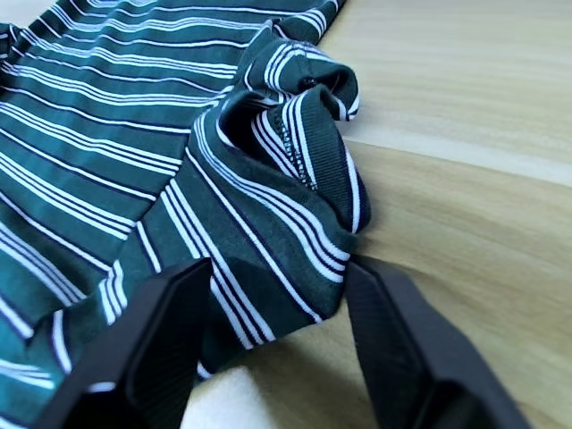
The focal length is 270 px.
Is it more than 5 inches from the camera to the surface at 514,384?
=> no
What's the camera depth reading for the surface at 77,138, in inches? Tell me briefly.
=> The surface at 77,138 sits about 7.8 inches away.
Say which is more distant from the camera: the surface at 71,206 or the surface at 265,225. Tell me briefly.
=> The surface at 71,206 sits farther back.
